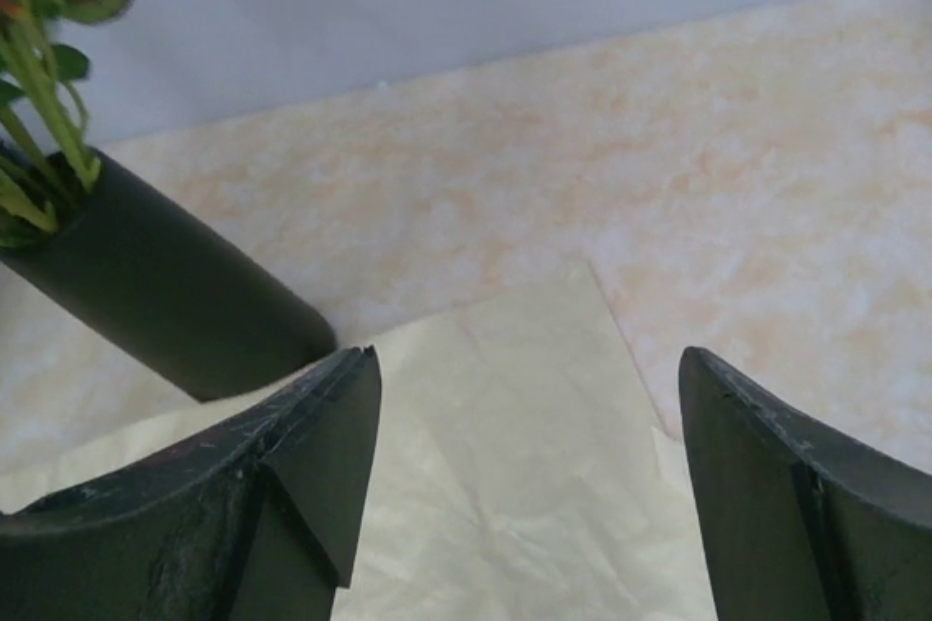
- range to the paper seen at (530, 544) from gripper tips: 296 mm
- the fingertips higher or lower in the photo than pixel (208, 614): higher
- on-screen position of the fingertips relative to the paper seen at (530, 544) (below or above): above
